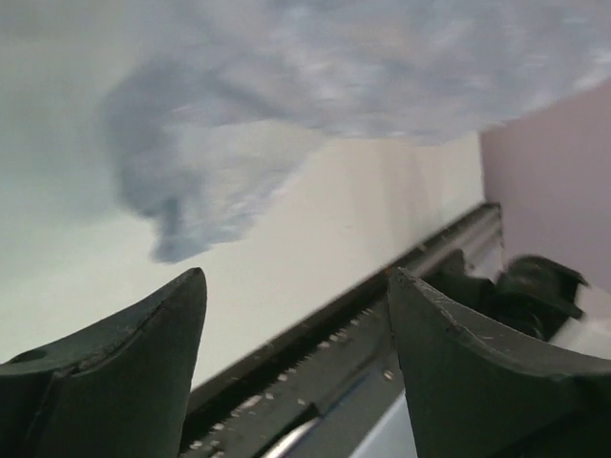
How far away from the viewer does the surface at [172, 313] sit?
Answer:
Depth: 10.9 cm.
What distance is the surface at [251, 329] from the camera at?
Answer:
It's 29.4 cm away.
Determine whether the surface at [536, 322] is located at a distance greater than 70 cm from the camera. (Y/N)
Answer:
N
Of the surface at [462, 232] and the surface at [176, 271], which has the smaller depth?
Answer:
Looks like the surface at [176, 271].
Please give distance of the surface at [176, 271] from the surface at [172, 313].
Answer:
14.5 cm or so.
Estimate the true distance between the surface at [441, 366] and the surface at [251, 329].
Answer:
roughly 21.4 cm
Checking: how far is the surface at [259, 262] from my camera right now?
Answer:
Maybe 29.9 cm.
